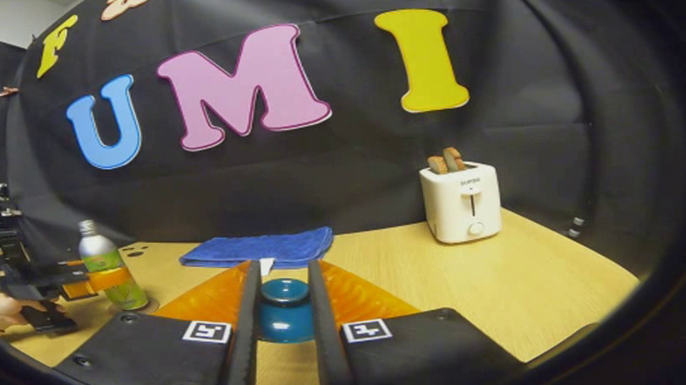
Input: Hey, which is nearer the camera, the surface at 235,288 or the surface at 288,187?
Output: It's the surface at 235,288.
Input: camera to the surface at 242,132 distance pls
Output: Roughly 0.560 m.
Input: What is the direct line distance between the surface at 235,288 and the surface at 240,100?
Output: I'd say 0.528 m.
